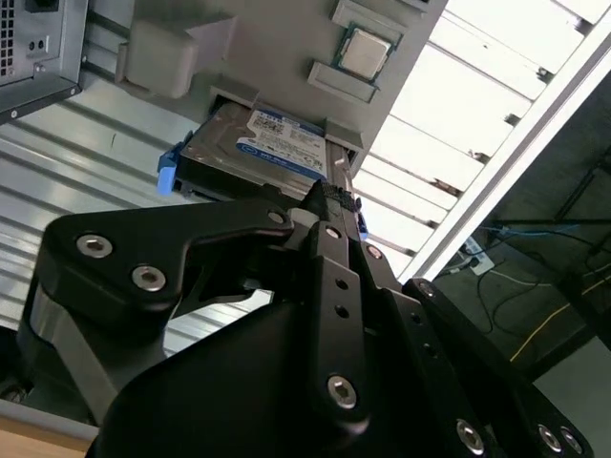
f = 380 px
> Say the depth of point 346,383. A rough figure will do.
7 cm
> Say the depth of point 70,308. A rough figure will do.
7 cm
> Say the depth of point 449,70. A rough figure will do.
31 cm
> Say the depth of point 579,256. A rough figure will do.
135 cm
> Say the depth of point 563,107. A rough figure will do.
32 cm
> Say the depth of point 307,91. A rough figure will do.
31 cm
